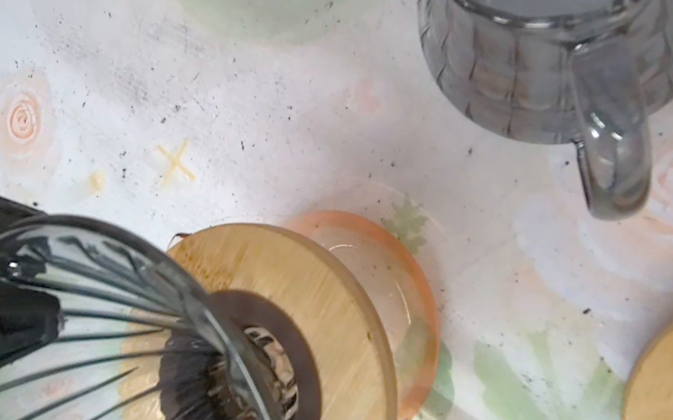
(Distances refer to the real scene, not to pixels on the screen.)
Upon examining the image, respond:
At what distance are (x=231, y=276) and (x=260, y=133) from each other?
0.13 meters

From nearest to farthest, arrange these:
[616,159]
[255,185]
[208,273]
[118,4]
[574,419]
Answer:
1. [616,159]
2. [208,273]
3. [574,419]
4. [255,185]
5. [118,4]

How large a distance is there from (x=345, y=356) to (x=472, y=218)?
0.356 feet

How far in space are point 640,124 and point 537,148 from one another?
0.283ft

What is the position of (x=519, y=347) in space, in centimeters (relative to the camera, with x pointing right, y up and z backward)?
(7.7, -5.5, -22.8)

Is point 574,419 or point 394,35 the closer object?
point 574,419

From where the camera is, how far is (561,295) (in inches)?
8.76

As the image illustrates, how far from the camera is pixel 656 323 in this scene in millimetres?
210

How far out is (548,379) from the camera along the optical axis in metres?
0.22

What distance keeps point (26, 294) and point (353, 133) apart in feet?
0.56

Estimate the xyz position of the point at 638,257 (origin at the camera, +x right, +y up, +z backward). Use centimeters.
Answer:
(11.7, -1.8, -21.3)

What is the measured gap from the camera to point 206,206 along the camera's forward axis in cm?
29.1

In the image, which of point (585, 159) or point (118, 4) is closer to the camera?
point (585, 159)

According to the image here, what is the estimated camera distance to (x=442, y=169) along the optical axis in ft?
0.79

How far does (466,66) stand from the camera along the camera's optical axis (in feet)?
0.64

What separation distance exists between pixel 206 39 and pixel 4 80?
177 mm

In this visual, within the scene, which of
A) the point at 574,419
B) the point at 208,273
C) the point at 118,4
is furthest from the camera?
the point at 118,4

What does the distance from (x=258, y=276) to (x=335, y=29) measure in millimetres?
147

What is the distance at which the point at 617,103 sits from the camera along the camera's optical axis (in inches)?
5.58

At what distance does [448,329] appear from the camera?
0.783ft

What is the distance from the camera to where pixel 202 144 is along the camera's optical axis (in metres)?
0.29

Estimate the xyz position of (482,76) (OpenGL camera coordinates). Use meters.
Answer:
(0.052, 0.044, -0.193)
